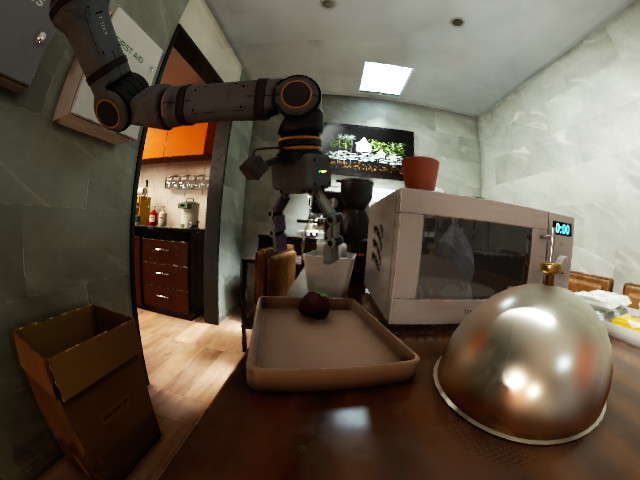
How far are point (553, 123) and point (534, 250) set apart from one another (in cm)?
193.7

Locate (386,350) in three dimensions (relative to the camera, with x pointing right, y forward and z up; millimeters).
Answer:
(95, 333, -159)

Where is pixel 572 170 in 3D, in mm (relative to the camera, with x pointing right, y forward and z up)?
(1849, 1151, 509)

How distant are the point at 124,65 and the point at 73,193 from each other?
2.304 feet

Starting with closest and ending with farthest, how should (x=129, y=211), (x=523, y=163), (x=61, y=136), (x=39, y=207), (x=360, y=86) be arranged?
(x=39, y=207)
(x=61, y=136)
(x=129, y=211)
(x=523, y=163)
(x=360, y=86)

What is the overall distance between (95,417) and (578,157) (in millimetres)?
2850

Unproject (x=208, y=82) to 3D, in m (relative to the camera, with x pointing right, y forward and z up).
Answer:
(-0.904, 1.650, 1.278)

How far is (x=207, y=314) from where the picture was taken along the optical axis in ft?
6.872

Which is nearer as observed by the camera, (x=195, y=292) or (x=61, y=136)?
(x=61, y=136)

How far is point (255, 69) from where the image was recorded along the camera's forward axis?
81.51 inches

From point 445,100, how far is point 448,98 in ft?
0.193

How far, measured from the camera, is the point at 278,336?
0.363 meters

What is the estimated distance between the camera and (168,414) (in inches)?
34.31

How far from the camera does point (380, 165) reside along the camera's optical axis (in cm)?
256.0

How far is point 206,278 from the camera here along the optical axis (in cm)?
208.0

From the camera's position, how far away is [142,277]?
6.861 feet

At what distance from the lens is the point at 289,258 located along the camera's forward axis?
50.81 inches

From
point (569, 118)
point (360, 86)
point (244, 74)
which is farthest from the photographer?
point (360, 86)

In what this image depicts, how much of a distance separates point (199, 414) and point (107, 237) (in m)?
0.932

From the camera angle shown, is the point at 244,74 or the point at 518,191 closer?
the point at 518,191

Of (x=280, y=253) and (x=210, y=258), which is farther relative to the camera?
(x=210, y=258)

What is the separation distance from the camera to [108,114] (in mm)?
279

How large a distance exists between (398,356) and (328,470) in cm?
20.1
